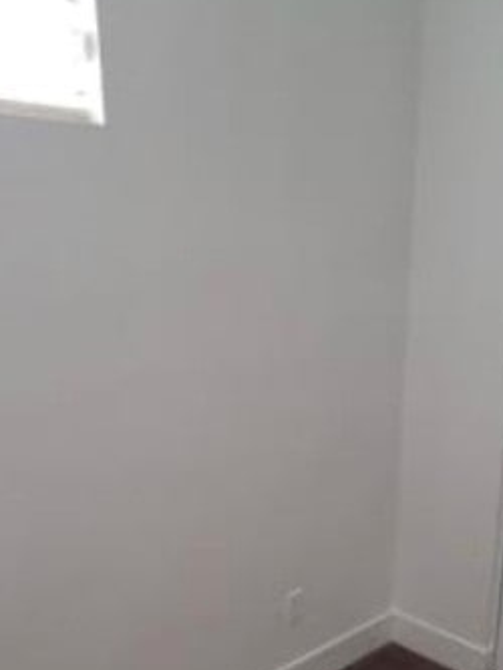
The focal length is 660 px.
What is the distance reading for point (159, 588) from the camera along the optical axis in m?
1.85

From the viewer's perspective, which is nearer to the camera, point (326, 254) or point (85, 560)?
point (85, 560)

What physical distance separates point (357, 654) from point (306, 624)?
0.36 metres

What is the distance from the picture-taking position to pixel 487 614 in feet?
7.47

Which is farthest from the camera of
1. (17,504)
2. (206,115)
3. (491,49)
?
(491,49)

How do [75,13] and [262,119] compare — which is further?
[262,119]

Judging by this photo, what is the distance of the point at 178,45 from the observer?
1.83 m

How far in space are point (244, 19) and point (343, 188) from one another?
569 millimetres

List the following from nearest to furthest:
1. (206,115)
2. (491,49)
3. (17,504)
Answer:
(17,504)
(206,115)
(491,49)

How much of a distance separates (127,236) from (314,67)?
2.74 feet

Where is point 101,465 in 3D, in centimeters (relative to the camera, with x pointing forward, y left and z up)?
(171, 39, -36)

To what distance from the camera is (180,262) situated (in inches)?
73.0

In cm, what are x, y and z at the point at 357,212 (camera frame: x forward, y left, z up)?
(230, -36, 39)

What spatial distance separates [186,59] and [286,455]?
1.18m

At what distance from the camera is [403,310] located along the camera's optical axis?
2.49 metres

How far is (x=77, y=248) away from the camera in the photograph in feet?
5.47

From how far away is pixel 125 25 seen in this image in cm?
174

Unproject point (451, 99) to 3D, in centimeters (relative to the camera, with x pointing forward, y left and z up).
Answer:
(237, -68, 77)

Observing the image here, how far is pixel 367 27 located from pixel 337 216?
0.59m

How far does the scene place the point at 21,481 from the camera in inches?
62.3

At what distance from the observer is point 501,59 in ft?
7.35

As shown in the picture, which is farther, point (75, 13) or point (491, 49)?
point (491, 49)

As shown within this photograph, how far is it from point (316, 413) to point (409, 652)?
1136 mm
